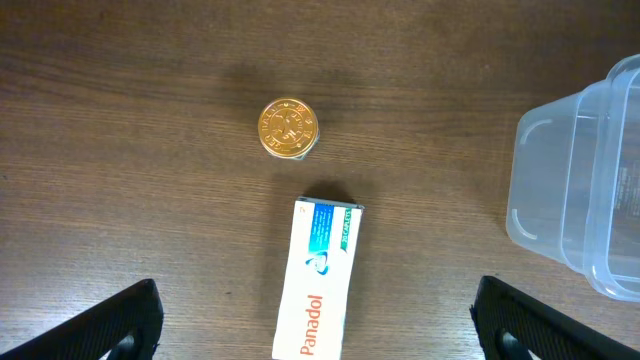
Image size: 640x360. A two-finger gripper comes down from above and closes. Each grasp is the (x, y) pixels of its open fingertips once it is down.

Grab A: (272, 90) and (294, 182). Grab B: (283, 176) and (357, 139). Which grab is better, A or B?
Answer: A

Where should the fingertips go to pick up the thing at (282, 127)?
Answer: [[253, 152], [328, 116]]

